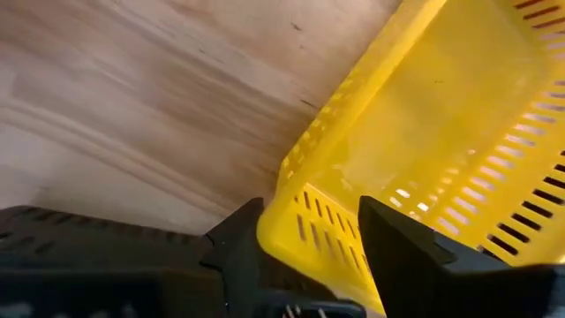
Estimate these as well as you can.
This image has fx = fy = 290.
is the yellow basket at pixel (441, 114) more right than the gripper fingers
Options: Yes | No
Answer:
Yes
How far ahead, along the approach direction, is the yellow basket at pixel (441, 114) from the gripper fingers?
Options: 109 millimetres | 48 millimetres | 72 millimetres | 32 millimetres
Answer:
48 millimetres
As viewed from the wrist camera, by how much is the yellow basket at pixel (441, 114) above or below the gripper's line?
Options: 26 millimetres up | 26 millimetres down
Answer:
26 millimetres up
